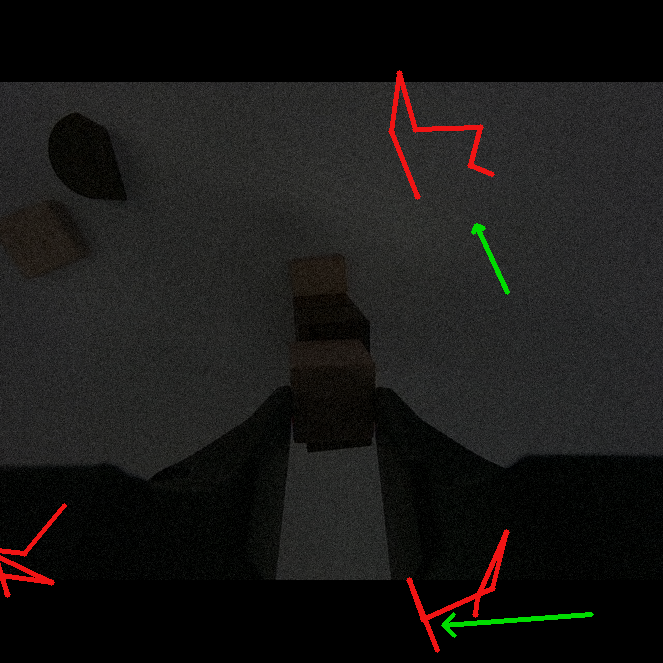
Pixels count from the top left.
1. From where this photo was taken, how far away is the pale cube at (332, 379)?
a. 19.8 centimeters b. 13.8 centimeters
b.
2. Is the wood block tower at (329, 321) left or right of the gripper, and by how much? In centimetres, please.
0.3 centimeters to the left
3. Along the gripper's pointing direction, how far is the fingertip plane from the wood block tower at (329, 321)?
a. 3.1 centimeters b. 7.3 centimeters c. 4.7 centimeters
a.
